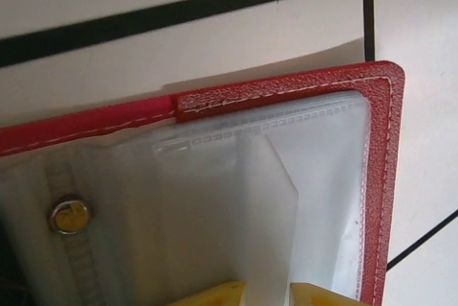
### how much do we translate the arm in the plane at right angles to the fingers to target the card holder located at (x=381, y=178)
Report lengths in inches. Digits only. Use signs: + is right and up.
[+1.3, +0.7]

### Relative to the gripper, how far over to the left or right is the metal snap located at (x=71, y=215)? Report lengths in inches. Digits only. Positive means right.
-1.3

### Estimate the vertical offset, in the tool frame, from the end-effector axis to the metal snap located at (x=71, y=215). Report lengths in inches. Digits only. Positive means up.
+1.4

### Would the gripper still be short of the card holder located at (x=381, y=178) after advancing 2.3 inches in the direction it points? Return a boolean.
false

